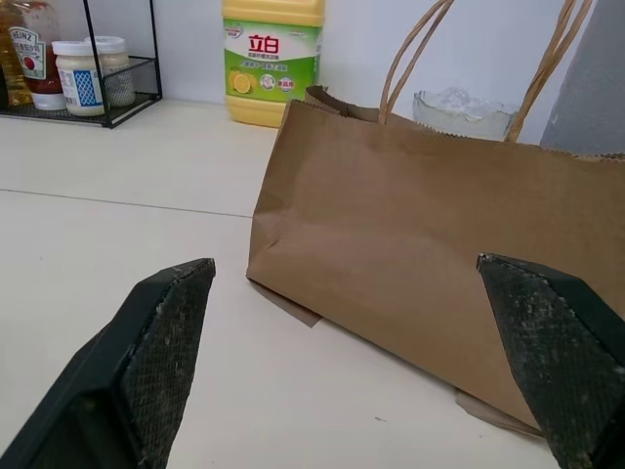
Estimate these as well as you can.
Relative to the camera, pixel 552,193 sits at a depth of seven inches.
Of pixel 584,111 and pixel 372,436, the one nearer the lens is pixel 372,436.
From where the picture was taken, pixel 466,89 is about twenty-six inches away.
Of pixel 98,97 and pixel 512,184, nearest the camera position is pixel 512,184.
Going straight from pixel 512,184 to pixel 584,111 covers twenty-two inches.
